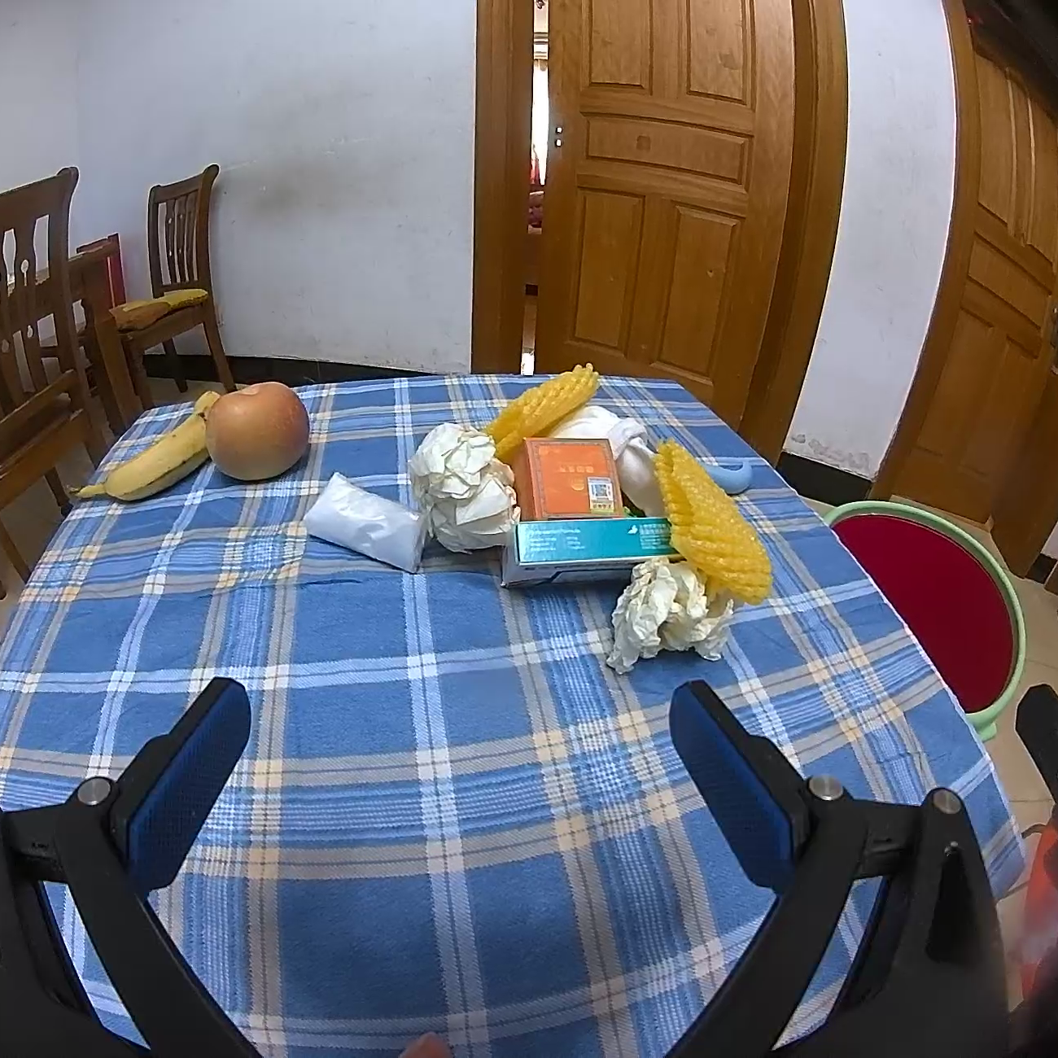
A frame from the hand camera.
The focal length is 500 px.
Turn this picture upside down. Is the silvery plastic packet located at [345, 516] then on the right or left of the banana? left
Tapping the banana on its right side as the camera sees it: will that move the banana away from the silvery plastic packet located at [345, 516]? yes
